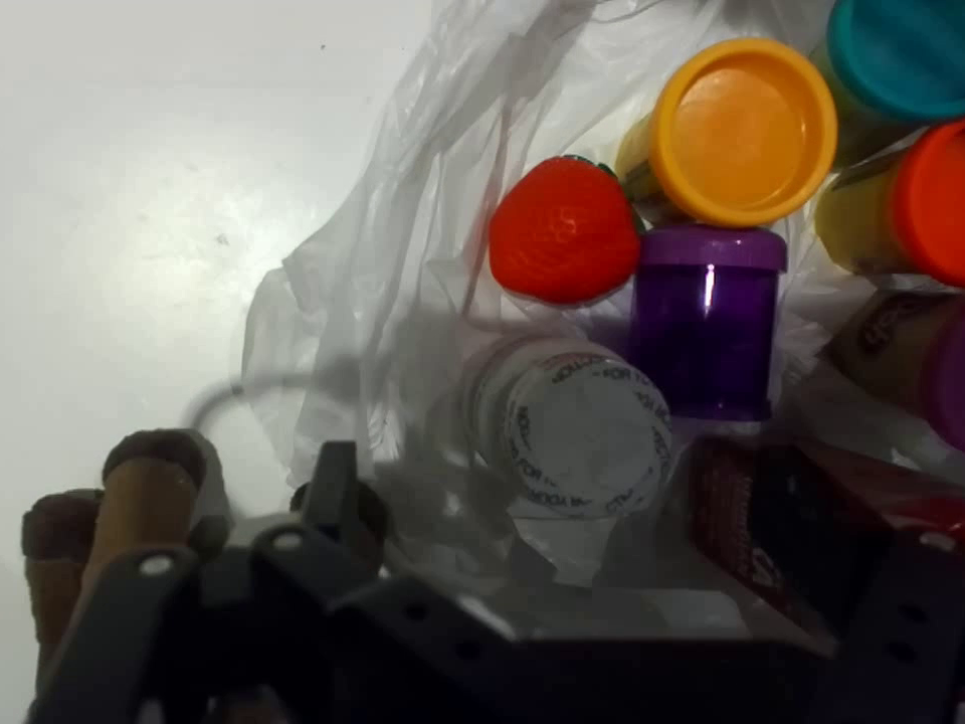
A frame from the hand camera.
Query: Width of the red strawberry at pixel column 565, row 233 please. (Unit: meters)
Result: 0.045 m
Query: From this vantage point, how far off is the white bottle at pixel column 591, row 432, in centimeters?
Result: 17.7 cm
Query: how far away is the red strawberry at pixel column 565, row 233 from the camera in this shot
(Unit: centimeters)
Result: 21.7 cm
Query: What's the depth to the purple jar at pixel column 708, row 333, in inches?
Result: 8.8 in
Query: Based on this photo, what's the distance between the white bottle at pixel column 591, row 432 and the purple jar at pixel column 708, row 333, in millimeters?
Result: 70 mm
